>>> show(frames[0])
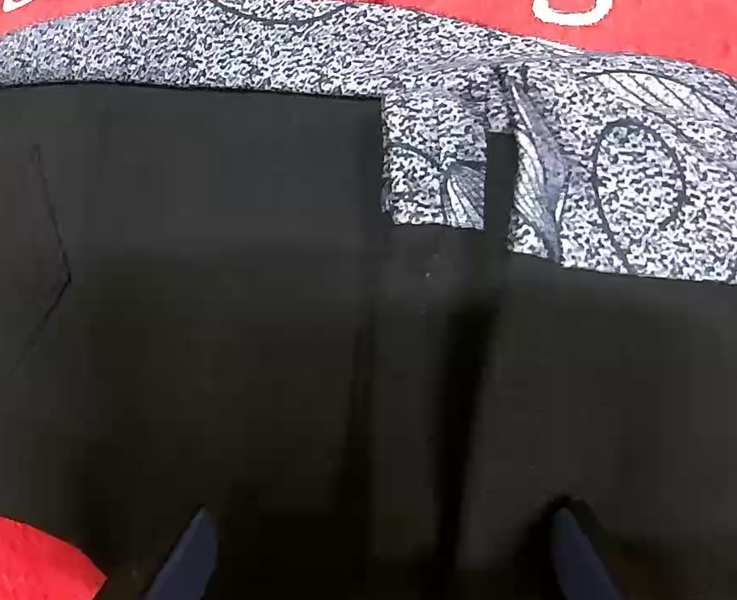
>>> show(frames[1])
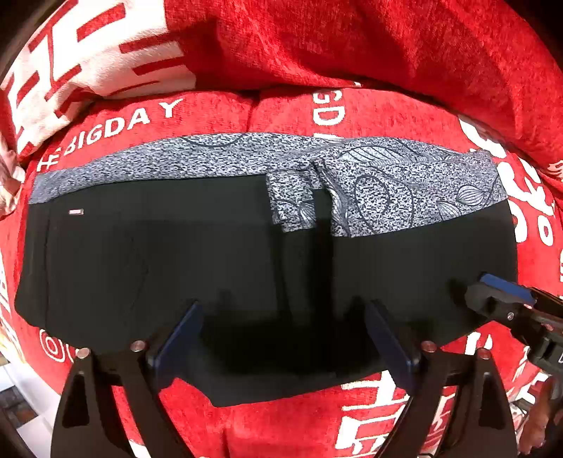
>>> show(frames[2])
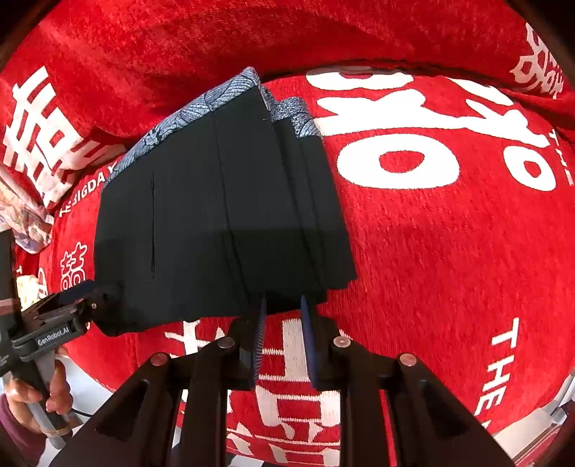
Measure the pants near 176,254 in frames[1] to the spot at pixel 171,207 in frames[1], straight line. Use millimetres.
37
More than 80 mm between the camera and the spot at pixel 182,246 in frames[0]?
Yep
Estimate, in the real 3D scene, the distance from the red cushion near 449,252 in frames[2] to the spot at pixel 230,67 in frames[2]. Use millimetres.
291
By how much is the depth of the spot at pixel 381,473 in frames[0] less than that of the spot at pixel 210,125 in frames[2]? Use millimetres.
25
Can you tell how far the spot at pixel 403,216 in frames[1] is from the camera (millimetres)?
144
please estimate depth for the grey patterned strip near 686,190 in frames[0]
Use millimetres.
126
